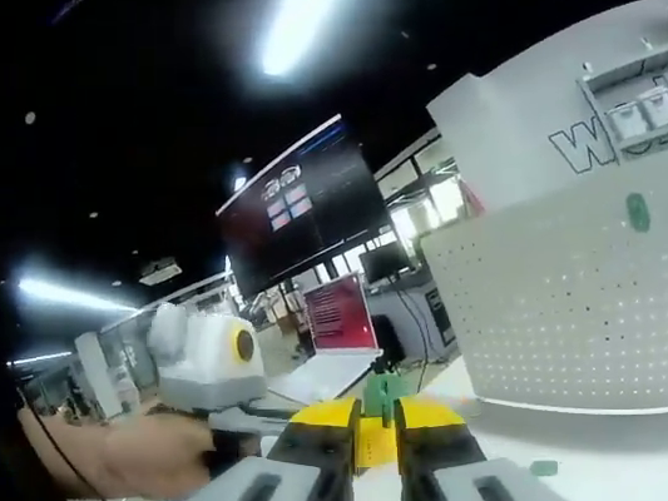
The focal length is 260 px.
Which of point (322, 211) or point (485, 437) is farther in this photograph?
point (322, 211)

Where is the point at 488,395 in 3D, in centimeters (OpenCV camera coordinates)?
(30.8, 29.5, 41.5)

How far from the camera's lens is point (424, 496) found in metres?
0.046

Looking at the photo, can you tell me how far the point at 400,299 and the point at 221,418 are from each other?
2522mm

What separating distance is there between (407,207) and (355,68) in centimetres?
287.5

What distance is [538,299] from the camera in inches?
11.48

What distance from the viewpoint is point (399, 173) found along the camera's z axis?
4.479 m

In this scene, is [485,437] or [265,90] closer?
[485,437]

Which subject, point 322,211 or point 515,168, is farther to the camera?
point 515,168

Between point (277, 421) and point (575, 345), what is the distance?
394 mm

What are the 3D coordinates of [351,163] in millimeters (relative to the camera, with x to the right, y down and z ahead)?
(40, -226, 660)

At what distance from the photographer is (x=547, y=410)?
291 millimetres

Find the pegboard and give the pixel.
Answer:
(608, 298)

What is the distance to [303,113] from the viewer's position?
2512mm

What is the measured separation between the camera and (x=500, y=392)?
38.4 centimetres

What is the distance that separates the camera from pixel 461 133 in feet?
8.179

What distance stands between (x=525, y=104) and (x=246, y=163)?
3184mm

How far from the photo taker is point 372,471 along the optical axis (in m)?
0.374
